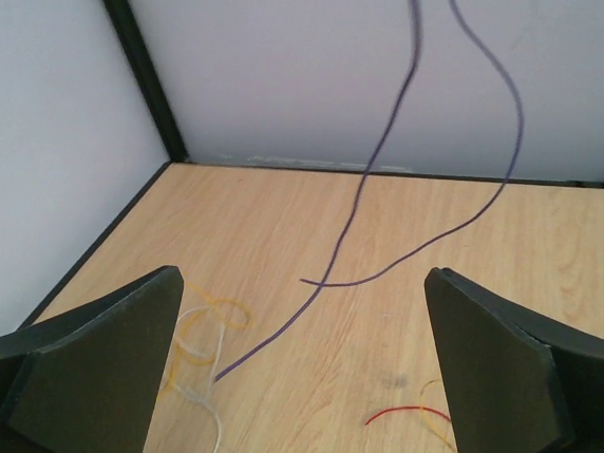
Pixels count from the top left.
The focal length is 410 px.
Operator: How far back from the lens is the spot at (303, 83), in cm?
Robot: Roughly 61.4 centimetres.
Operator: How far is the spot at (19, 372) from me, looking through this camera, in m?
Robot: Estimated at 0.066 metres.
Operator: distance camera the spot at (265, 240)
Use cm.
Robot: The depth is 53.5 centimetres.
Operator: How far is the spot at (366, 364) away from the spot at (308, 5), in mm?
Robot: ~443 millimetres
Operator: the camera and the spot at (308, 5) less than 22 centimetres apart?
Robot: No
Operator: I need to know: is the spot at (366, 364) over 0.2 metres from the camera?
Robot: Yes
